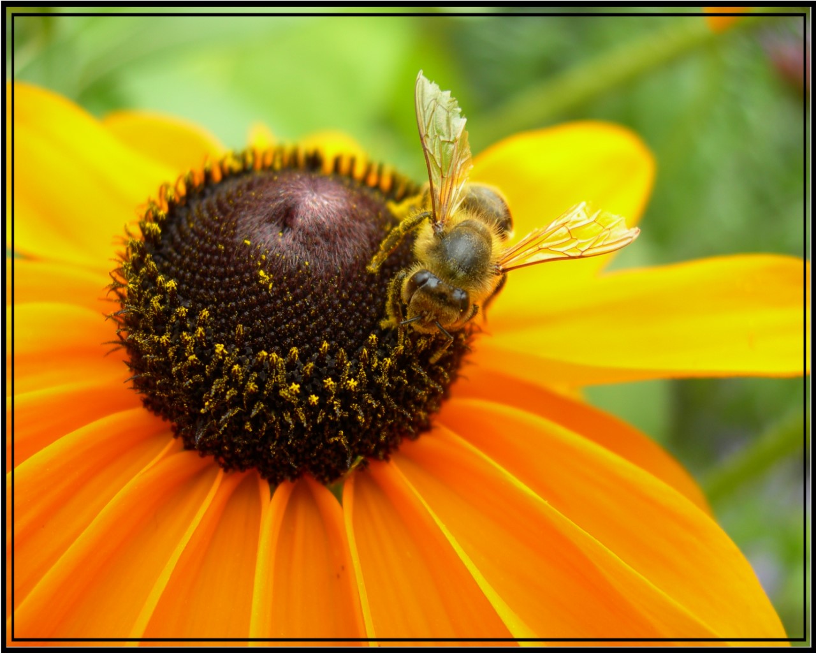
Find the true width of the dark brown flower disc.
0.020 meters.

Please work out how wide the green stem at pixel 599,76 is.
0.003 meters.

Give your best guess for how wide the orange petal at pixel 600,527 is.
0.011 meters.

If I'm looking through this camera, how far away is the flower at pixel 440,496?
0.075 meters.

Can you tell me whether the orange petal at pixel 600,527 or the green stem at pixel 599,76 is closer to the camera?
The orange petal.

